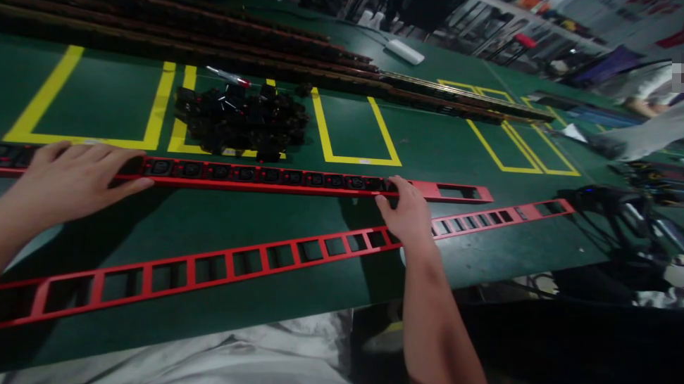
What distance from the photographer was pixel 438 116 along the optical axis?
733 mm

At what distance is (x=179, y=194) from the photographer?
292 millimetres

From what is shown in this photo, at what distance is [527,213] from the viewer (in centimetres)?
58.8

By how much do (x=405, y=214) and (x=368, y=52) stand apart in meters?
0.827

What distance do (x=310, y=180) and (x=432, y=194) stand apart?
10.03 inches

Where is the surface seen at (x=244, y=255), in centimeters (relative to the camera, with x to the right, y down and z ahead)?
(-14.2, 12.1, 31.1)

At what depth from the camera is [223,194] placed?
318 mm

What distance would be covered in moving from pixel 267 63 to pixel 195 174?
0.412 metres

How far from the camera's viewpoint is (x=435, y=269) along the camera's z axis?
355 millimetres

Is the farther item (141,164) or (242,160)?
(242,160)

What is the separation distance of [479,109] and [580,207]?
45.7 centimetres

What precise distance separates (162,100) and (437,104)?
0.718 m

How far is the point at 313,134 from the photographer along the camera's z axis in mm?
472

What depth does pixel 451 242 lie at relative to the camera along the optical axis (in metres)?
0.484

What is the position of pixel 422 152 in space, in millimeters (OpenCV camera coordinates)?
(199, -135, 600)

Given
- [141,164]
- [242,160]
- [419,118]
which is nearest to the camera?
[141,164]

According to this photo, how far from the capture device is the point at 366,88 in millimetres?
602

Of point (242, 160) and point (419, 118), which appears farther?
point (419, 118)

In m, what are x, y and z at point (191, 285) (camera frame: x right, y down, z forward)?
(-0.178, 0.146, 0.248)

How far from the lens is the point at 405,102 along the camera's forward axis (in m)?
0.663

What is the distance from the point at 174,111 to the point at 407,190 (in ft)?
1.474

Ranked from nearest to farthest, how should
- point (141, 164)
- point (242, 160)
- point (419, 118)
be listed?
point (141, 164), point (242, 160), point (419, 118)
